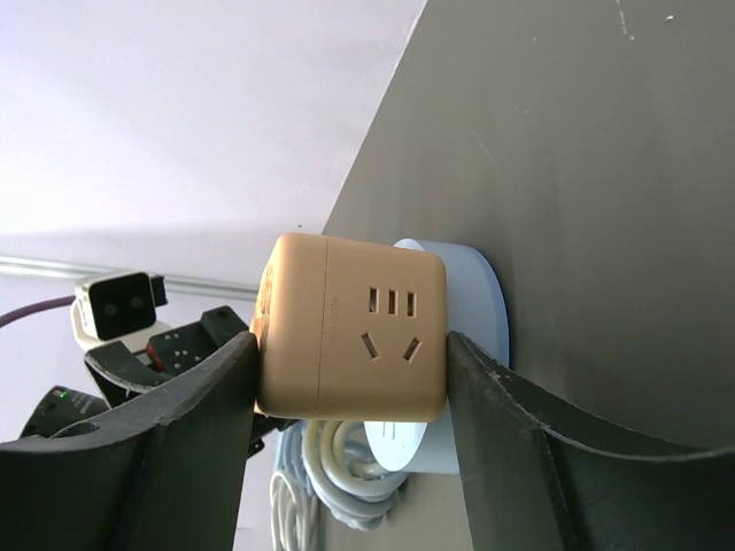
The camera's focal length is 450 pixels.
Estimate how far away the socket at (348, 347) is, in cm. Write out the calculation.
Real size ≈ 5.3 cm
Endpoints: (347, 419), (351, 240)
Size in the image = √((351 − 347)² + (419 − 240)²) = 179 px
Depth = focal length × real size / size in the image = 450 × 5.3 / 179 = 13.3 cm
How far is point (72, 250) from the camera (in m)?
0.824
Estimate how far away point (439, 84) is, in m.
0.275
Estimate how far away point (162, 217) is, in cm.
68.9
